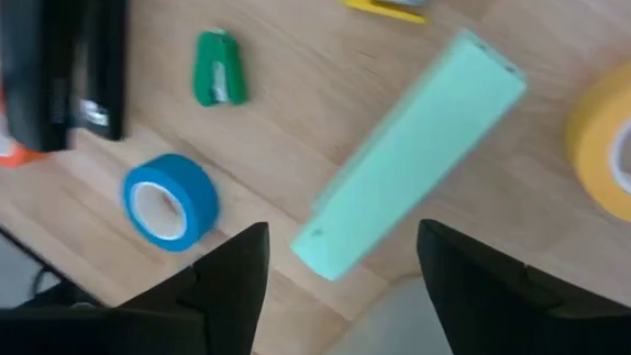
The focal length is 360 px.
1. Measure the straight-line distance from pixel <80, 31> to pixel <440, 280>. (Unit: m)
0.207 metres.
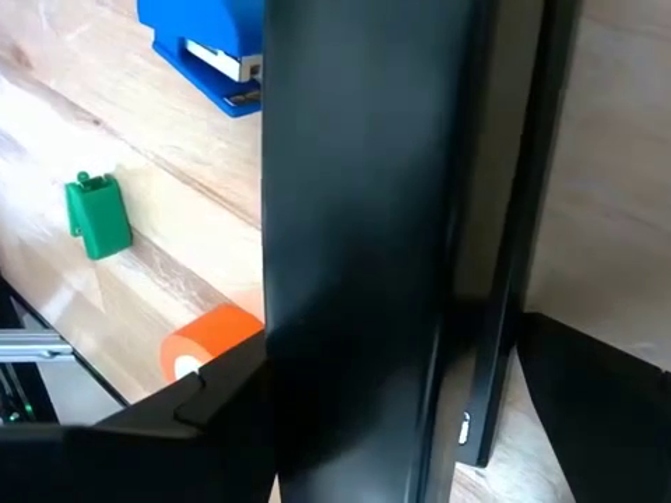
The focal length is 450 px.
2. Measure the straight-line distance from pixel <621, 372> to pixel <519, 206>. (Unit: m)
0.035 metres.
